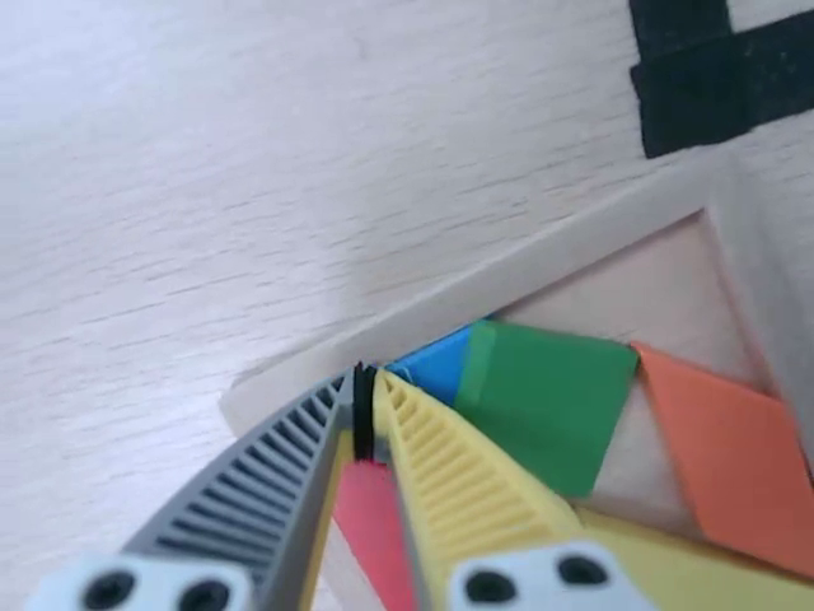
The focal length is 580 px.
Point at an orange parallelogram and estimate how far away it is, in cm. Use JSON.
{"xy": [724, 457], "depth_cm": 13.0}
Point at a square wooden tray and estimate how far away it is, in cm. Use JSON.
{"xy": [509, 274], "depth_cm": 12.6}
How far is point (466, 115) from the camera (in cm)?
12.0
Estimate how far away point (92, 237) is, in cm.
12.7
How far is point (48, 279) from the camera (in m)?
0.129
